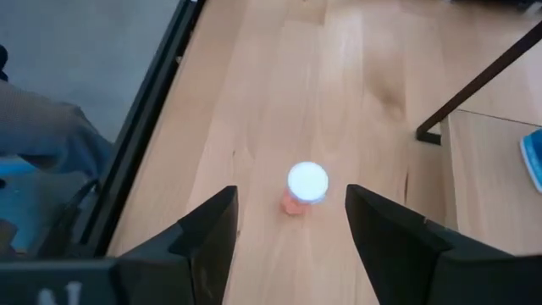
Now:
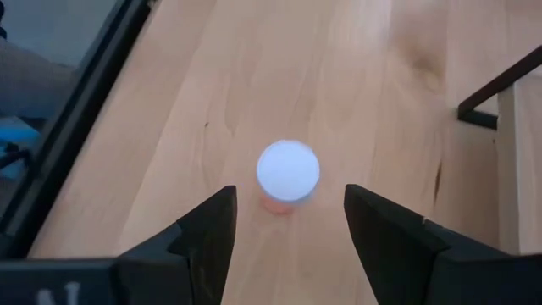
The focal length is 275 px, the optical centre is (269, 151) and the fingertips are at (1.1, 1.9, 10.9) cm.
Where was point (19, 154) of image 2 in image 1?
[92, 182]
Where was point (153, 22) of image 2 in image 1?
[183, 72]
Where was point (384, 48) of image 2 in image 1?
[359, 87]
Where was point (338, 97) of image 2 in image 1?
[330, 126]
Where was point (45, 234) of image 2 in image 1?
[118, 243]
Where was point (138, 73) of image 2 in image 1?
[176, 113]
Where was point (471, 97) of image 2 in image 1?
[425, 122]
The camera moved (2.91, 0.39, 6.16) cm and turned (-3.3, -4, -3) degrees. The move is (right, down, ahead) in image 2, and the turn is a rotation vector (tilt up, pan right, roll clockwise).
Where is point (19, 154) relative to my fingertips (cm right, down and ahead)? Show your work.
Match in image 1: (92, 182)
Lens distortion: small
With the camera's turn undone = (92, 182) rotated by (3.3, 4, 3) degrees = (118, 157)
Disparity in x = 118 - 19 = 99 px
Pixels from centre = 118 - 269 = -151 px
Depth = (focal length · move right - pixels from centre · move ahead) / disparity = (275 · 2.91 - (-151) · 6.16) / 99 = (800.25 - (-930.16)) / 99 = 1730.41 / 99 = 17.5 cm
Right of the camera ≈ -16.1 cm
Down from the camera ≈ 0.2 cm
From the fingertips = (right, down, depth) - fingertips = (-16.1, 0.2, 17.5) - (1.1, 1.9, 10.9) = (-17.2, -1.7, 6.6) cm
Between the fingers? no
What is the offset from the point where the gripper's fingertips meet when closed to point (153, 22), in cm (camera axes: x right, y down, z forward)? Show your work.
Match in image 1: (183, 72)
Lens distortion: small
With the camera's turn undone = (183, 72) rotated by (3.3, 4, 3) degrees = (207, 52)
Disparity in x = 207 - 153 = 54 px
Pixels from centre = 207 - 269 = -62 px
Depth = (focal length · move right - pixels from centre · move ahead) / disparity = (275 · 2.91 - (-62) · 6.16) / 54 = (800.25 - (-381.92)) / 54 = 1182.17 / 54 = 21.9 cm
Right of the camera = (x - centre x) · depth / focal length = (153 - 269) · 21.9 / 275 = -9.2 cm
Down from the camera = (y - centre y) · depth / focal length = (22 - 151) · 21.9 / 275 = -10.3 cm
From the fingertips = (right, down, depth) - fingertips = (-9.2, -10.3, 21.9) - (1.1, 1.9, 10.9) = (-10.3, -12.2, 11.0) cm
Between the fingers? no
